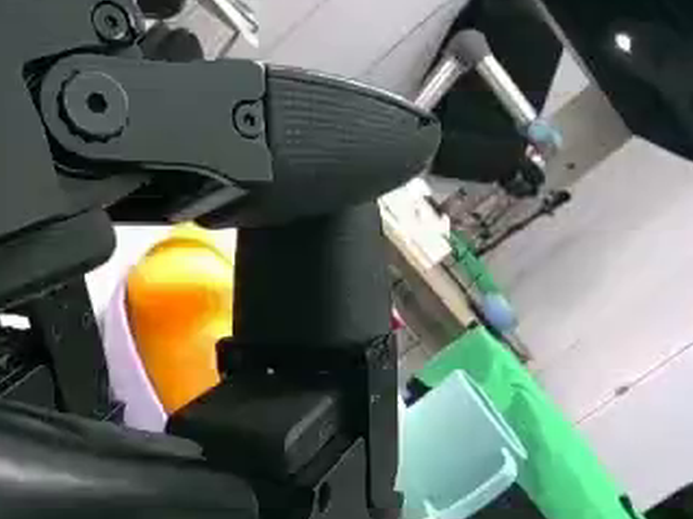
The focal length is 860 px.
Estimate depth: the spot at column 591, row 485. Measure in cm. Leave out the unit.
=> 106.9
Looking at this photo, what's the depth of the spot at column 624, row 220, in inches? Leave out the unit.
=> 123.8
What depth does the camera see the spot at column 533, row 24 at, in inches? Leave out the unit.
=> 113.6
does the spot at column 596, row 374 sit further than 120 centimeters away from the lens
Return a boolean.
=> True
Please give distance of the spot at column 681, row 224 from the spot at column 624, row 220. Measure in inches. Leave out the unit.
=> 8.4
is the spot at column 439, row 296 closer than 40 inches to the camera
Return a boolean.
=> False
